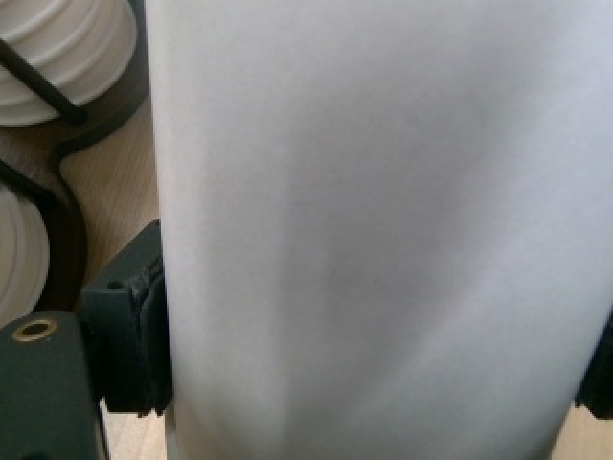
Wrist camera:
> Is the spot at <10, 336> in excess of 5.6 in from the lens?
No.
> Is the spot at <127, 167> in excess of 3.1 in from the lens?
Yes.
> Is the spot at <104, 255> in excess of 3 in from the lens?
Yes.
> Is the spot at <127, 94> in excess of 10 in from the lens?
No.
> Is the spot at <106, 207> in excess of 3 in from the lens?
Yes.
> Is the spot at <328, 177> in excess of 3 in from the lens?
No.
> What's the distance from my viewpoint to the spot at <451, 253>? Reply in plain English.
It's about 1.9 in away.
